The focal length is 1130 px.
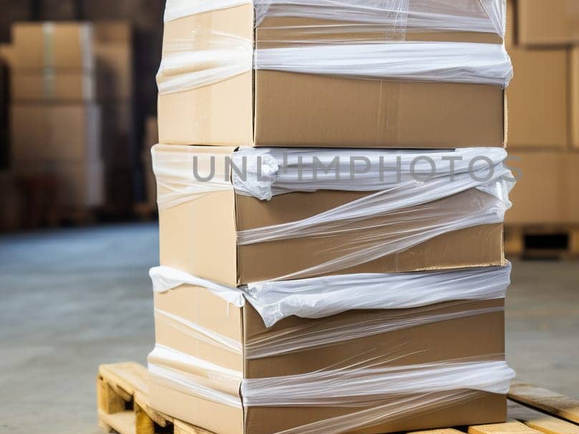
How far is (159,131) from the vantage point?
3259mm

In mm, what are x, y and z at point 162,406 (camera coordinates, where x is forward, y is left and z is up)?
(3064, 336, -504)

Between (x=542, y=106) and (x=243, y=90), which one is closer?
(x=243, y=90)

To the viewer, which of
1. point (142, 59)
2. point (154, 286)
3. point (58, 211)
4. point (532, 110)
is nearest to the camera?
point (154, 286)

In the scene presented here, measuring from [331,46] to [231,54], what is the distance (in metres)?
0.24

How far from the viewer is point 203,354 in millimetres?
2838

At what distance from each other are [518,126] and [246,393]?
5.61 m

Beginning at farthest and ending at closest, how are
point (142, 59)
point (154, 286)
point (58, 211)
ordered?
1. point (142, 59)
2. point (58, 211)
3. point (154, 286)

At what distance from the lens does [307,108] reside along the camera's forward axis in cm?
266

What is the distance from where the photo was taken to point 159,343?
314 cm

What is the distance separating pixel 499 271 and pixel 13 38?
11638mm

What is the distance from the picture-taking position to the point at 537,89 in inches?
312

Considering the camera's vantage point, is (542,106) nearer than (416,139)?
No

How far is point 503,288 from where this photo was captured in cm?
283

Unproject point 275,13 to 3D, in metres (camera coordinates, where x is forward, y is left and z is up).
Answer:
(2.64, 0.03, 0.48)

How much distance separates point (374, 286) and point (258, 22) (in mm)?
681

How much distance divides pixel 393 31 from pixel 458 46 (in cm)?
18

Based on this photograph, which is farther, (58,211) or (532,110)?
(58,211)

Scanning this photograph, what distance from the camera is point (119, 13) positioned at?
1502 centimetres

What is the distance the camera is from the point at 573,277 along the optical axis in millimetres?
7166

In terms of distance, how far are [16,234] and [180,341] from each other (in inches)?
352

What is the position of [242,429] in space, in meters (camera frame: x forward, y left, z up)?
(2.65, 0.11, -0.49)

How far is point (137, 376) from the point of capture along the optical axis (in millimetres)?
3504
